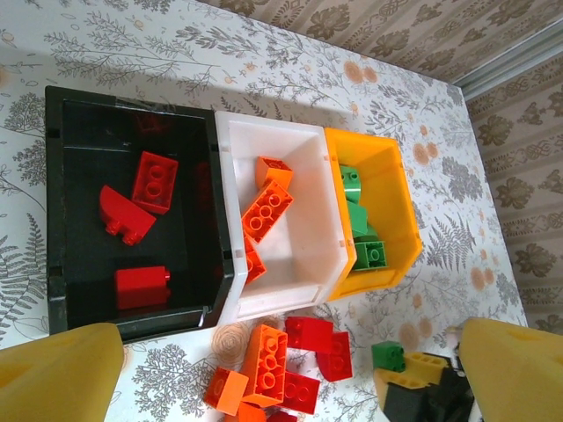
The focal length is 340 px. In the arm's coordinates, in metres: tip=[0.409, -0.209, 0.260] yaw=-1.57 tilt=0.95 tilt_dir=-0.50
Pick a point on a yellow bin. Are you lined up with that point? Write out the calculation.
Yellow bin: at (396, 220)
Spot straight below the gripper: (138, 335)
Gap right in the image ≈ 0.275 m
Gap up in the image ≈ 0.129 m
Image right, in the arm's axes = (cos(yaw), sin(yaw)) = (cos(-1.57), sin(-1.57)) = (0.001, -1.000)
Image up, in the arm's axes = (-sin(yaw), cos(yaw)) = (1.000, 0.001)
Move = gap right × image right + gap up × image up = 0.275 × (0.001, -1.000) + 0.129 × (1.000, 0.001) = (0.129, -0.275) m
New position = tip + move = (0.409, -0.209) + (0.129, -0.275) = (0.538, -0.484) m
Distance to move = √(0.129² + (-0.275)²) = 0.304 m
Lined up (within 0.02 m)? 0.304 ≥ 0.02, so no
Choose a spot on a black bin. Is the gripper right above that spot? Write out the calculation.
Black bin: at (53, 220)
Spot straight below the gripper: (138, 335)
Gap right in the image ≈ -0.067 m
Gap up in the image ≈ 0.067 m
Image right, in the arm's axes = (cos(yaw), sin(yaw)) = (cos(-1.57), sin(-1.57)) = (0.001, -1.000)
Image up, in the arm's axes = (-sin(yaw), cos(yaw)) = (1.000, 0.001)
Move = gap right × image right + gap up × image up = -0.067 × (0.001, -1.000) + 0.067 × (1.000, 0.001) = (0.067, 0.067) m
New position = tip + move = (0.409, -0.209) + (0.067, 0.067) = (0.476, -0.142) m
Distance to move = √(0.067² + 0.067²) = 0.095 m
Lined up (within 0.02 m)? 0.095 ≥ 0.02, so no
